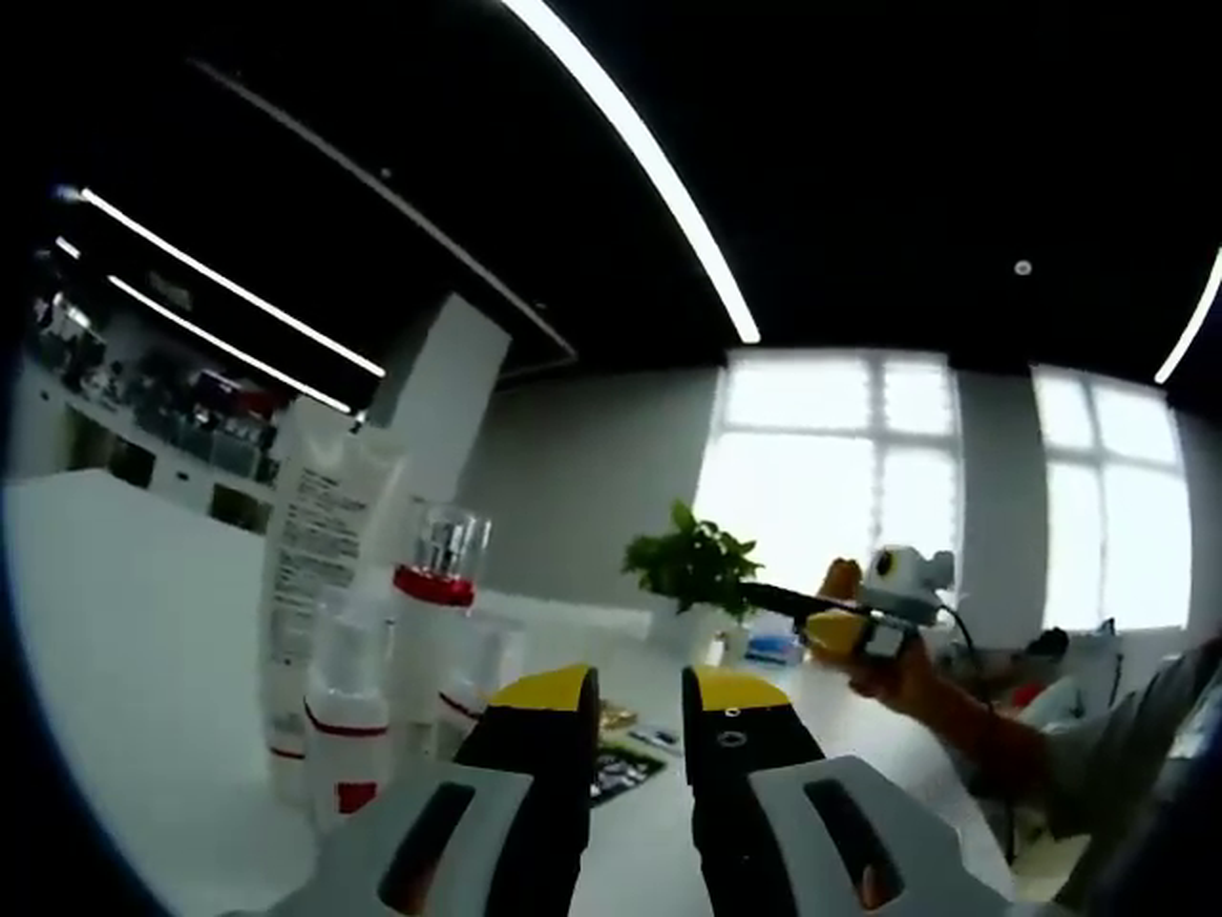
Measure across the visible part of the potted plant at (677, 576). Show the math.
Real size ≈ 38.5 cm
Endpoints: (626, 548), (749, 617)
Size in the image = √((749 − 626)² + (617 − 548)²) = 141 px
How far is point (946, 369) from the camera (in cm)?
208.9
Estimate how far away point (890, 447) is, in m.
2.177
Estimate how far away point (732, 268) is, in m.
1.994
